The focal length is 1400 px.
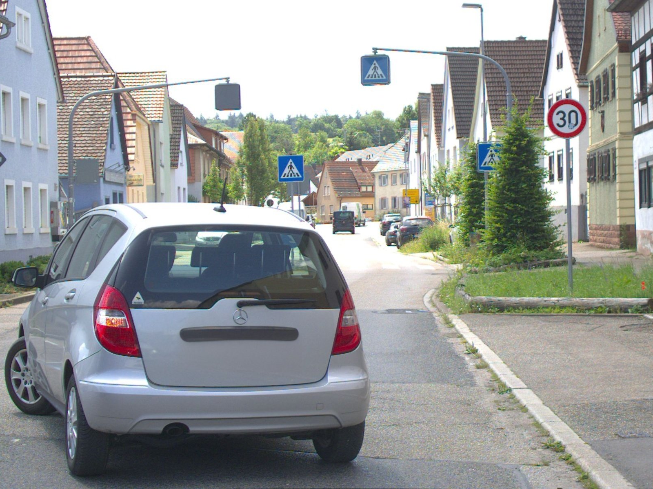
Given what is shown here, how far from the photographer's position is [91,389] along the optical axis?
771 cm

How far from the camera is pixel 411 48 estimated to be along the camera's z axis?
39.3 meters

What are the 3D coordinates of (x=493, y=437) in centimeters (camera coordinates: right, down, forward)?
(117, 135, 983)

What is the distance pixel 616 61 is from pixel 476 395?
36951 millimetres

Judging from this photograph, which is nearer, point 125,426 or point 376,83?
point 125,426

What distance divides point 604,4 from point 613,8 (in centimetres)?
192

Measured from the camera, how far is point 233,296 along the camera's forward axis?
25.5 ft

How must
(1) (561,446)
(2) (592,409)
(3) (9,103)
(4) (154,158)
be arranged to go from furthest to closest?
(4) (154,158) > (3) (9,103) > (2) (592,409) > (1) (561,446)

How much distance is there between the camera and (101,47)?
60.6 m

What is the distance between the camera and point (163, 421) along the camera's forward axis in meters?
7.57

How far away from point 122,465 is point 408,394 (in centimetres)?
437

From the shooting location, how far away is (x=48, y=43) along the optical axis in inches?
1631

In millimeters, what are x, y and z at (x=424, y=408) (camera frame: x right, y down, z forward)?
(772, 1287, 11066)

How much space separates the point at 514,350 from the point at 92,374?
852 cm

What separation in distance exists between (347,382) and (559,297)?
12.8m

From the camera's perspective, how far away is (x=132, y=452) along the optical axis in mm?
7993

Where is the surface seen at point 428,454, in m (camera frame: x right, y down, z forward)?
(0.66, 1.36, 9.09)

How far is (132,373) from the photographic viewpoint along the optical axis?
301 inches

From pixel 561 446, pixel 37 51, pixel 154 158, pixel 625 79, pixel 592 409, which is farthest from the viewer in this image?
pixel 154 158

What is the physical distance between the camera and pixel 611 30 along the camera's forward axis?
48433mm

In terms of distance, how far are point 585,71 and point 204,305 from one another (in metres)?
49.9

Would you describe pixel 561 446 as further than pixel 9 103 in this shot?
No

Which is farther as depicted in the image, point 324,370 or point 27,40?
point 27,40
